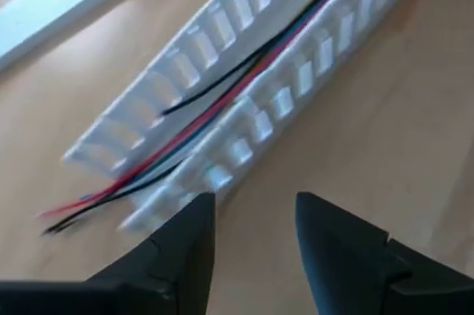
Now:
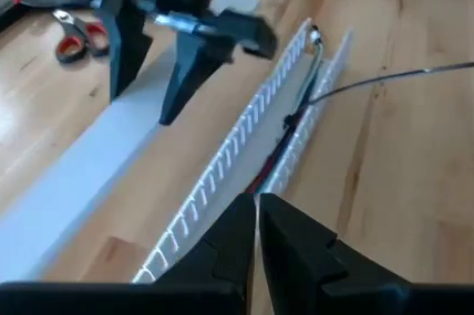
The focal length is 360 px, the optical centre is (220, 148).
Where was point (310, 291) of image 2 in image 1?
on the gripper
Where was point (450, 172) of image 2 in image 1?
out of view
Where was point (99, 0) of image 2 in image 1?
out of view
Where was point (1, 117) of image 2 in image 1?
out of view
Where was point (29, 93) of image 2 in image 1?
out of view
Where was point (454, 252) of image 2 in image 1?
out of view
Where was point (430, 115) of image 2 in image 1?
out of view
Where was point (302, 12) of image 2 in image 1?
out of view
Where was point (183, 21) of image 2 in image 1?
out of view
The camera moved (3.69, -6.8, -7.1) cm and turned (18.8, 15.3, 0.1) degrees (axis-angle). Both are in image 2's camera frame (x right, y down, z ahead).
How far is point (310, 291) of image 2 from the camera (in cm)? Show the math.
Same point in image 1: it moves with the camera, so can't triangulate
Estimated depth ≈ 6.2 cm
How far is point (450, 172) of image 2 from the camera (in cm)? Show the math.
Same point in image 1: out of view, so can't triangulate
Estimated depth ≈ 30.3 cm
